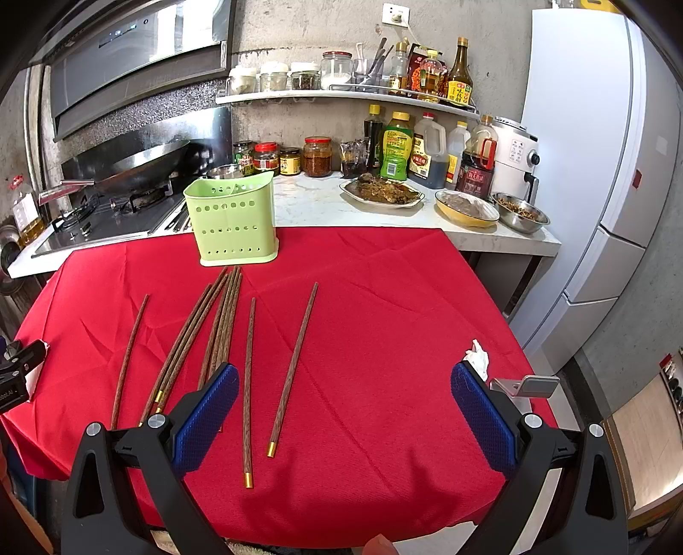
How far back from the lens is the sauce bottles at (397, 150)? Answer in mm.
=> Around 764 mm.
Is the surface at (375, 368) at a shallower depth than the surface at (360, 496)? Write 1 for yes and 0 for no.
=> 0
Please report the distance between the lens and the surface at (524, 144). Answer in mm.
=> Around 597 mm.
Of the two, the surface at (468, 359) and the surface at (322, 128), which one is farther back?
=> The surface at (322, 128).
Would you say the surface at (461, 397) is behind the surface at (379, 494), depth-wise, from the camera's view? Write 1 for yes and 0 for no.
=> 0
